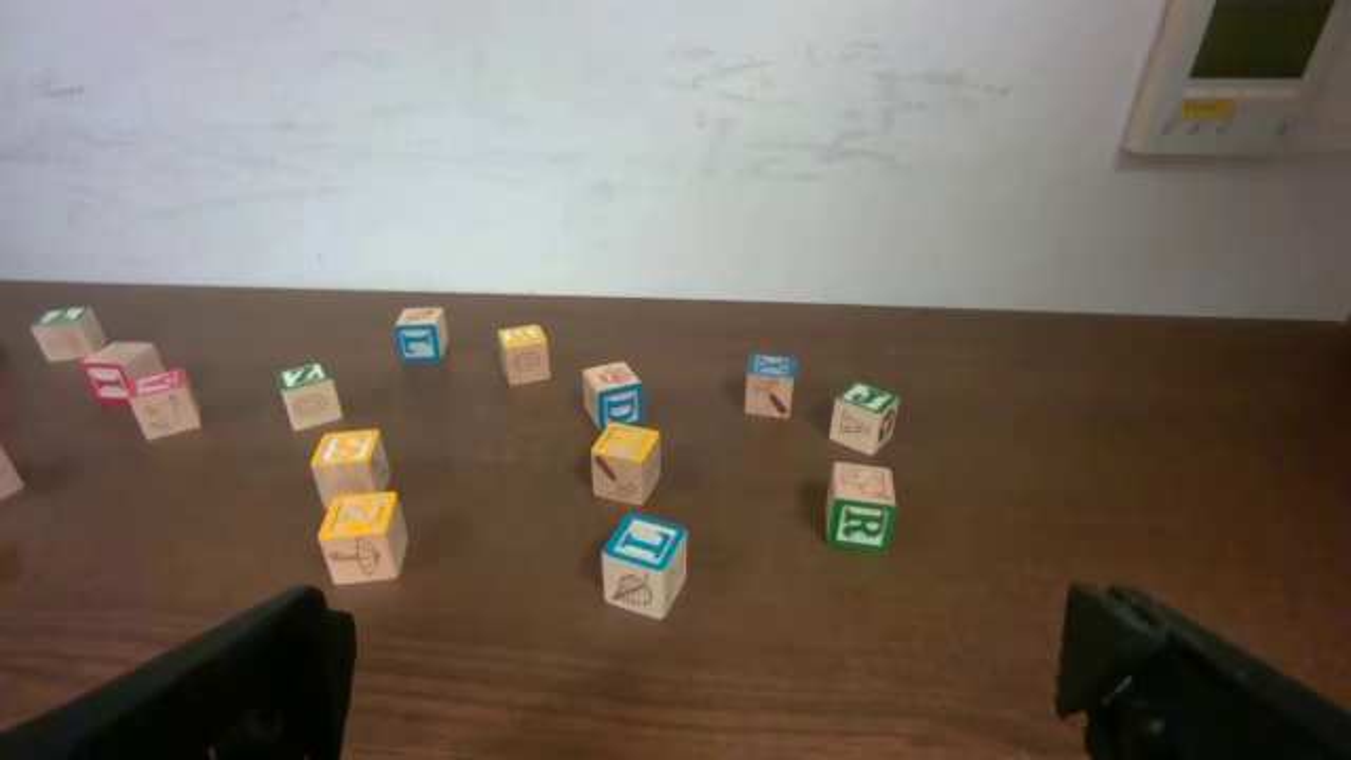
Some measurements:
The green-faced cube @ (860, 499) is approximately 0.03 m in width.
The camera is separated from the blue-faced cube @ (613, 387) by 0.43 m.
From where the picture was taken, the wooden cube @ (364, 535) is about 0.31 m away.
